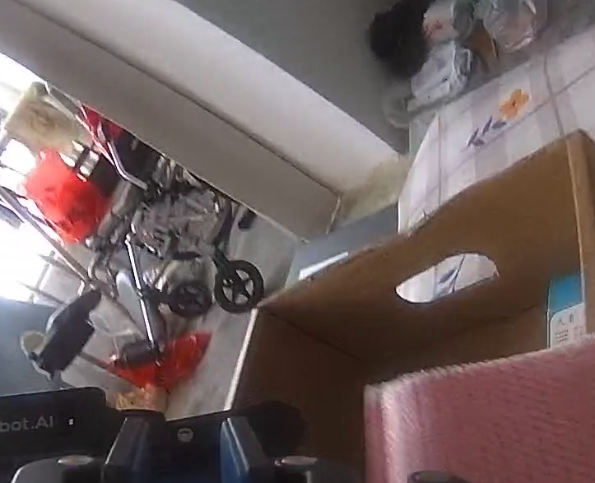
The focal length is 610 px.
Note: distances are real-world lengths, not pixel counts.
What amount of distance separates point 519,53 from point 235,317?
1.32 meters

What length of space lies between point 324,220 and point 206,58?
0.62m

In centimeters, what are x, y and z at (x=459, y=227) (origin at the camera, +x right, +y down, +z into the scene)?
(10.2, -1.0, 37.8)

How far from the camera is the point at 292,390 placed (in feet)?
1.65

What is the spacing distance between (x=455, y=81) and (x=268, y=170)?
62.4 cm

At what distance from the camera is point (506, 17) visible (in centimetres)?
150.7

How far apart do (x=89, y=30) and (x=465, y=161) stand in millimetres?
1408

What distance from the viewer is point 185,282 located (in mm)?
2330

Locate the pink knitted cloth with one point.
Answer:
(550, 452)

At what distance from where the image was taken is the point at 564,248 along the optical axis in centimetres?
34.8

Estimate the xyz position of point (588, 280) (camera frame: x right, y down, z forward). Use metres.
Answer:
(0.127, 0.014, 0.247)

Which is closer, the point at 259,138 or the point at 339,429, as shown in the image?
the point at 339,429

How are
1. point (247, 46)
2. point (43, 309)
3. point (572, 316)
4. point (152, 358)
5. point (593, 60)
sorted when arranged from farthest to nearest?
point (43, 309), point (152, 358), point (247, 46), point (593, 60), point (572, 316)

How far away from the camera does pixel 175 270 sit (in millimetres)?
2289

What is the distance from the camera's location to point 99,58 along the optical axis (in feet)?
5.51

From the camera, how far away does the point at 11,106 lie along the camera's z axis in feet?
9.34

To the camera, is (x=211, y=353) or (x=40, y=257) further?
(x=40, y=257)

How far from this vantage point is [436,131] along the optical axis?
0.70 metres
